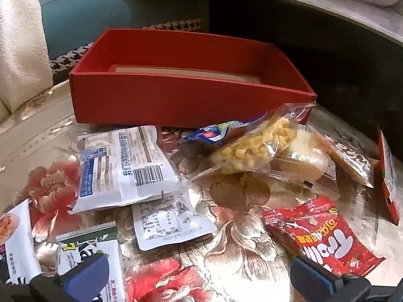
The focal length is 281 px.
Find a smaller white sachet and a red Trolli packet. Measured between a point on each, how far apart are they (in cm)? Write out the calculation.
Smaller white sachet: pixel (171, 224), depth ≈ 24.1 cm
Red Trolli packet: pixel (322, 243), depth ≈ 22.5 cm
Gap across the image ≈ 13.2 cm
Depth gap = 24.1 − 22.5 = 1.6 cm
Total distance = √(gap across the image² + depth gap²) = √(13.2² + 1.6²) = 13.3 cm
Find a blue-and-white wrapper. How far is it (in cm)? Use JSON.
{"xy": [122, 168], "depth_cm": 24.5}
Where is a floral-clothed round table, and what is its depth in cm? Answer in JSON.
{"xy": [246, 232], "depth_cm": 25.6}
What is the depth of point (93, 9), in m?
0.359
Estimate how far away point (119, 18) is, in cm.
39.0
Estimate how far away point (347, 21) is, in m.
0.283
